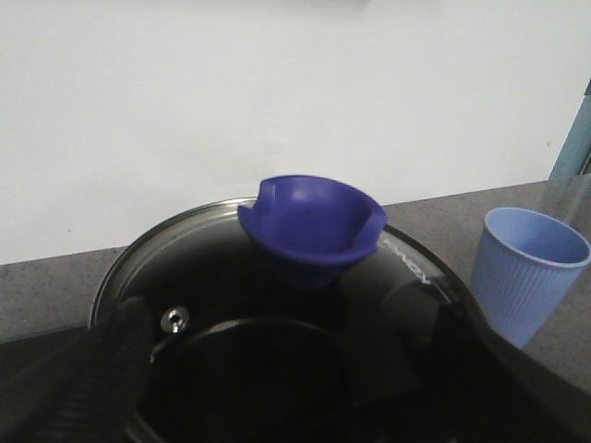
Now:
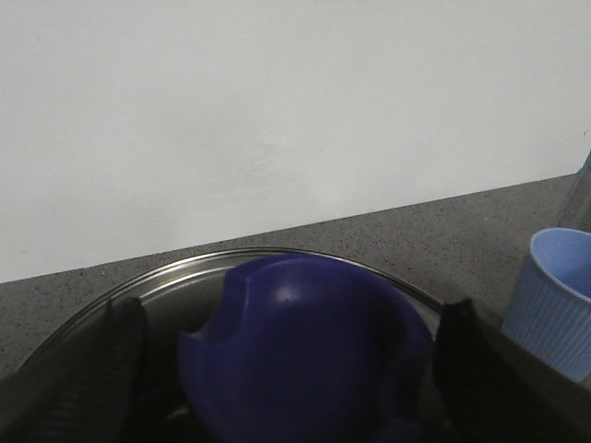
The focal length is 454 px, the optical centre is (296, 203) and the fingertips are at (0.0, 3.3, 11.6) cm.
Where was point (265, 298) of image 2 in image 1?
[285, 198]
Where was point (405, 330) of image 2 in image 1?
[371, 212]
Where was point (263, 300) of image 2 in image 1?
[284, 199]
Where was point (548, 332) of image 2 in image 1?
[500, 288]
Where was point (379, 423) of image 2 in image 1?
[349, 248]
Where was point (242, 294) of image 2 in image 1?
[271, 194]
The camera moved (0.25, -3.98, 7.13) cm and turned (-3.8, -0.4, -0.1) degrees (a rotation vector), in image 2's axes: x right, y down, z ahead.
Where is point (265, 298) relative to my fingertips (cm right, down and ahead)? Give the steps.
Match in image 1: (285, 198)
Lens distortion: small
Corrected for the turn = (285, 198) rotated by (3.8, 0.4, 0.1) degrees = (288, 168)
Parallax in y = 168 - 298 = -130 px
Pixels from centre = 168 - 203 = -35 px
Depth = (focal length * move down - pixels from centre * move ahead) / parallax = (454 * (-3.98) - (-35) * 7.13) / (-130) = (-1806.92 - (-249.55)) / (-130) = -1557.37 / (-130) = 12.0 cm
Right of the camera = (x - centre x) * depth / focal length = (265 - 296) * 12.0 / 454 = -0.8 cm
Down from the camera = (y - centre y) * depth / focal length = (298 - 203) * 12.0 / 454 = 2.5 cm
Offset = (right, down, depth) - fingertips = (-0.8, 2.5, 12.0) - (0.0, 3.3, 11.6) = (-0.8, -0.8, 0.4) cm
Would closing now pinch that exact spot? maybe
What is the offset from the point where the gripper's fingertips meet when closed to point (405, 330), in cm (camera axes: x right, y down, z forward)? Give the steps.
Match in image 1: (371, 212)
Lens distortion: small
Corrected for the turn = (371, 212) rotated by (3.8, 0.4, 0.1) degrees = (374, 182)
Parallax in y = 182 - 330 = -148 px
Pixels from centre = 182 - 203 = -21 px
Depth = (focal length * move down - pixels from centre * move ahead) / parallax = (454 * (-3.98) - (-21) * 7.13) / (-148) = (-1806.92 - (-149.73)) / (-148) = -1657.19 / (-148) = 11.2 cm
Right of the camera = (x - centre x) * depth / focal length = (405 - 296) * 11.2 / 454 = 2.7 cm
Down from the camera = (y - centre y) * depth / focal length = (330 - 203) * 11.2 / 454 = 3.1 cm
Offset = (right, down, depth) - fingertips = (2.7, 3.1, 11.2) - (0.0, 3.3, 11.6) = (2.7, -0.2, -0.4) cm
Would closing now pinch that exact spot? maybe
